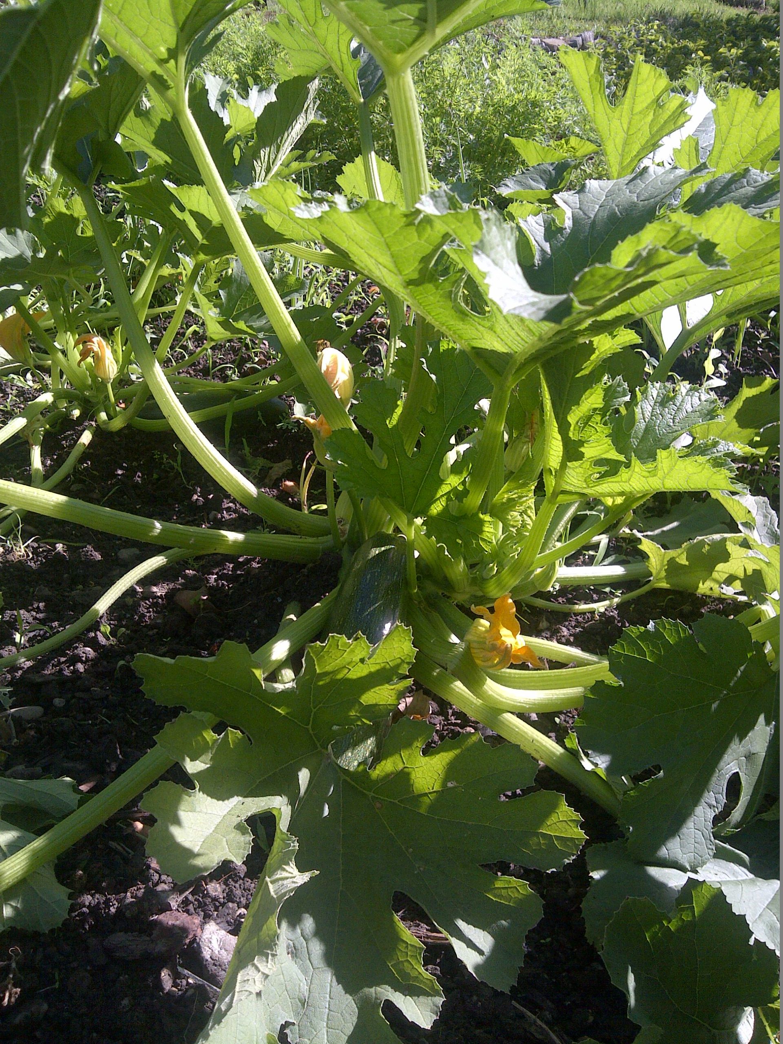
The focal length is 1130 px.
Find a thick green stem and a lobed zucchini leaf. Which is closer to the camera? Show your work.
Thick green stem: at (174, 405), depth ≈ 110.3 cm
Lobed zucchini leaf: at (433, 444), depth ≈ 97.5 cm
Compare the depths: 97.5 < 110.3
Closer: lobed zucchini leaf
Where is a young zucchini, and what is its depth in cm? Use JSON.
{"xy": [372, 590], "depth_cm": 105.5}
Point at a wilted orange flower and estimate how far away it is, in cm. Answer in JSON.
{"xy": [499, 637], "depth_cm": 100.2}
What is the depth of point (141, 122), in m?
1.16
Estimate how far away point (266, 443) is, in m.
1.49
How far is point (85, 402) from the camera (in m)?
1.42
